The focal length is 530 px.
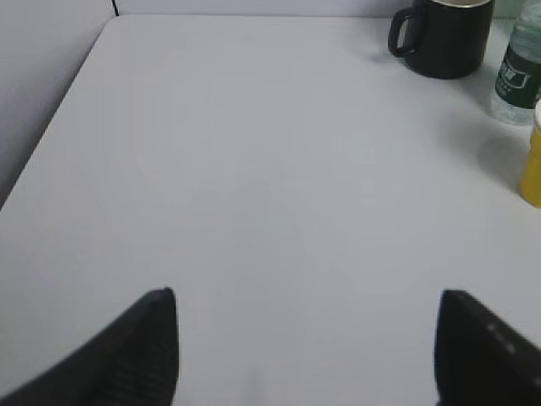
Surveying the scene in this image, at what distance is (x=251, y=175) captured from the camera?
482mm

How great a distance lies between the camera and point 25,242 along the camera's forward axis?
43.9cm

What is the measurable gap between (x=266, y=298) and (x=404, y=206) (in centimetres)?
14.8

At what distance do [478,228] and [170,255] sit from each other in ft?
0.826

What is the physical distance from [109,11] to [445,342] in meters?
0.677

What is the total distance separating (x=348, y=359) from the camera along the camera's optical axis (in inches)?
14.14

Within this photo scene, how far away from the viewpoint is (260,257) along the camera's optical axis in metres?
0.419

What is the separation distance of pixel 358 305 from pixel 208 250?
12.7cm

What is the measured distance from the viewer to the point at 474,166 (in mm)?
482

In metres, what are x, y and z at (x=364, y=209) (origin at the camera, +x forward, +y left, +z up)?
(0.450, -0.081, -0.006)

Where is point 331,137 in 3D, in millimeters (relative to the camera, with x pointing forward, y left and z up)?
(514, -60, 64)

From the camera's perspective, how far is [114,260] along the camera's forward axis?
42.3 centimetres

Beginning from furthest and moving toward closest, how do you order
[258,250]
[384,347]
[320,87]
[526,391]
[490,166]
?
1. [320,87]
2. [490,166]
3. [258,250]
4. [384,347]
5. [526,391]

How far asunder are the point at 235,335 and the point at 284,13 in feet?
1.495

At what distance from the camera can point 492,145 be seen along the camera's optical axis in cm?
50.0

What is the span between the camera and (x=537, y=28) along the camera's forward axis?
45.5 centimetres

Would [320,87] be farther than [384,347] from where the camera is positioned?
Yes

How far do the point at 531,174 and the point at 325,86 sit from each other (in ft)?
0.769

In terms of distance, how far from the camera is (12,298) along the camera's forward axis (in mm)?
405

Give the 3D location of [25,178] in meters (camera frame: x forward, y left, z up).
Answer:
(0.491, 0.222, 0.023)

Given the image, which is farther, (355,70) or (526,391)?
(355,70)

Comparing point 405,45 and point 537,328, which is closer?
point 537,328

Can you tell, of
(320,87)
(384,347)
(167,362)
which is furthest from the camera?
(320,87)
